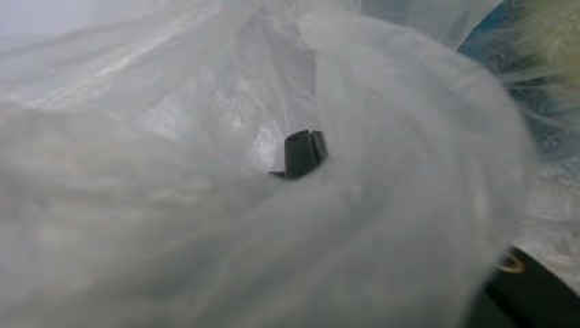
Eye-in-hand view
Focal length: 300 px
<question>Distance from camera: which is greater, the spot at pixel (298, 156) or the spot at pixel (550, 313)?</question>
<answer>The spot at pixel (298, 156).</answer>
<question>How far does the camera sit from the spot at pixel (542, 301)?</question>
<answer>5.0 cm.</answer>
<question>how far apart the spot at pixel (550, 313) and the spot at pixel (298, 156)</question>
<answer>6.6 cm.</answer>
